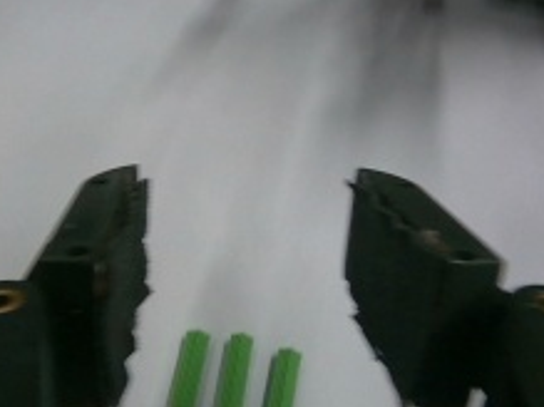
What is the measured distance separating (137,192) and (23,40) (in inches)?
7.35

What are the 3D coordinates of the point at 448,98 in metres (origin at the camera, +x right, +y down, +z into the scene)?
(0.081, -0.049, 0.264)

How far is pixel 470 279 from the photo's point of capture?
0.08 meters

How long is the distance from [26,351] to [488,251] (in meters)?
0.06

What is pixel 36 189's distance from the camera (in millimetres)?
191

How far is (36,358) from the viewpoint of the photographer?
0.191ft

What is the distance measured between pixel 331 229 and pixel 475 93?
0.383 ft

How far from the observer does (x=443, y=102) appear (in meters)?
0.26

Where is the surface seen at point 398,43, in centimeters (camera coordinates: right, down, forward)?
(6.4, -8.2, 28.7)

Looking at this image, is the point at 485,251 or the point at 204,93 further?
the point at 204,93

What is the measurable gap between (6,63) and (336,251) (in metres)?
0.17

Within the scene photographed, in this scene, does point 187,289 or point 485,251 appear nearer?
point 485,251

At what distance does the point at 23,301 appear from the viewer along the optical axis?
6.8cm

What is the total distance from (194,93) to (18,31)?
0.10m

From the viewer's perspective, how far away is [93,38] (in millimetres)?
252

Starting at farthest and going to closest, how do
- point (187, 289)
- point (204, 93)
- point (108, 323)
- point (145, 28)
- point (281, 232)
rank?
1. point (145, 28)
2. point (204, 93)
3. point (281, 232)
4. point (187, 289)
5. point (108, 323)

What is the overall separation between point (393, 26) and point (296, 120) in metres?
0.10

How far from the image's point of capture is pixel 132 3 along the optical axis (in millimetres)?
275

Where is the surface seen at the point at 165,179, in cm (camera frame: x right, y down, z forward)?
(-4.1, -0.9, 20.4)

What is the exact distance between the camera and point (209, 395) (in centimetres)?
15.7

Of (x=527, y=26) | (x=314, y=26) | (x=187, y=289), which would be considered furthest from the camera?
(x=527, y=26)

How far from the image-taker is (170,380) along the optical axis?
0.514 feet

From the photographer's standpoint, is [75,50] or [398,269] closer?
[398,269]
